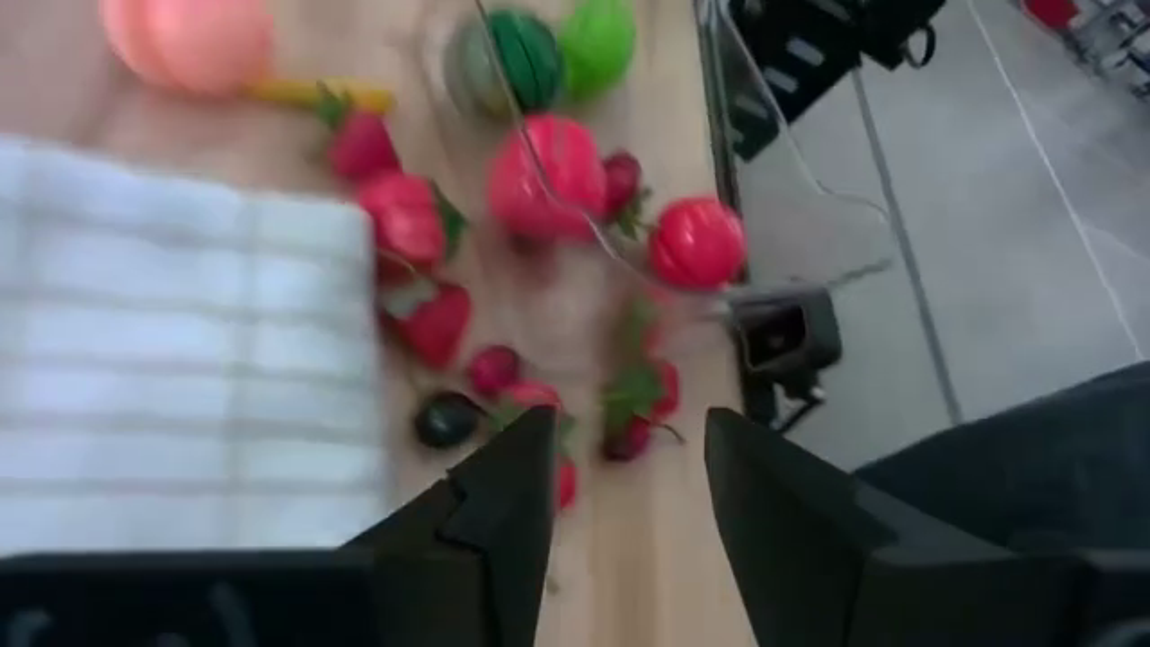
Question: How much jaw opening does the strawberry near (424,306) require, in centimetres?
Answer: 3.2 centimetres wide.

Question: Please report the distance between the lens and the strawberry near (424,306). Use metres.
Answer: About 0.233 metres from the camera.

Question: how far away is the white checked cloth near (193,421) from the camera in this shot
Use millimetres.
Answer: 182 millimetres from the camera.

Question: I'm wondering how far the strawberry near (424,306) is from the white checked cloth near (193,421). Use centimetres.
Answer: Looks like 8.8 centimetres.

